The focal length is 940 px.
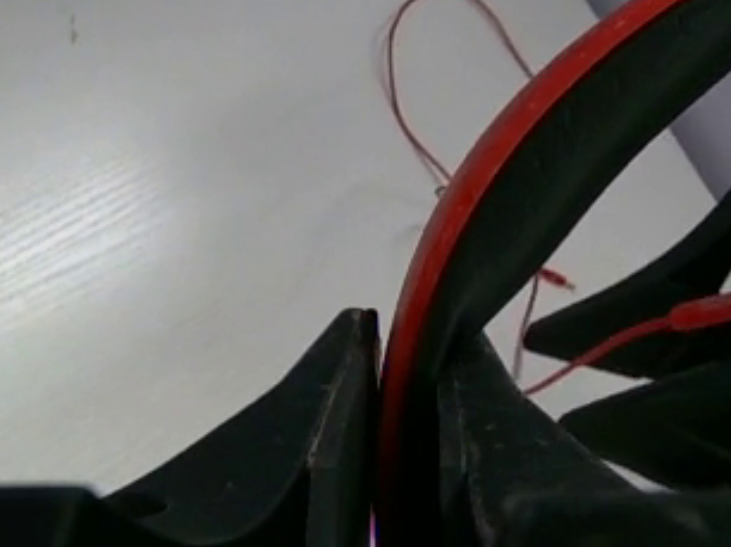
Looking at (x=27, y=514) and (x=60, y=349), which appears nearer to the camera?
(x=27, y=514)

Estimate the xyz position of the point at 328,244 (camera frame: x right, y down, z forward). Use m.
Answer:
(-0.023, -0.019, 0.601)

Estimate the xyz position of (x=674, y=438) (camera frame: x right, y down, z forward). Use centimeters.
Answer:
(11.9, 6.3, 35.3)

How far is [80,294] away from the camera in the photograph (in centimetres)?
51.2

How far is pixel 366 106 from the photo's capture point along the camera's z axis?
2.142 feet

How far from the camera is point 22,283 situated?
1.636 ft

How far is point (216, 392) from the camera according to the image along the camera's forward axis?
0.534 m

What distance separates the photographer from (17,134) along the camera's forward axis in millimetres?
522

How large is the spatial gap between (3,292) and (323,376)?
1.380ft

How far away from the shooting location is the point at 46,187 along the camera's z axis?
52.0cm

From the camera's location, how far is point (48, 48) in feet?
1.792

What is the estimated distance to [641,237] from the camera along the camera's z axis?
2.488ft

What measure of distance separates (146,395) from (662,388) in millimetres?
282

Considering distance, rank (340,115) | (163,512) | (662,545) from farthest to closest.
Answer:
(340,115) → (163,512) → (662,545)

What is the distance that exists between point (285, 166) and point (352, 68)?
102 mm

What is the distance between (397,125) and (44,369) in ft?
0.970

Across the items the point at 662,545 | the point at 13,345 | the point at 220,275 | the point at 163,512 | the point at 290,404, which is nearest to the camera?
the point at 662,545

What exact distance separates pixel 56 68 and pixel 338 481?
0.512 m

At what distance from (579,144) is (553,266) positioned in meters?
0.590

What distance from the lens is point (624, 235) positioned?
0.749m

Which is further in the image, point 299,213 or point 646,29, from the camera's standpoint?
point 299,213

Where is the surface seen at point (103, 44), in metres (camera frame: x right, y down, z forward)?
(-0.155, -0.137, 0.565)

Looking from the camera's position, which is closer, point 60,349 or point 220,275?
point 60,349
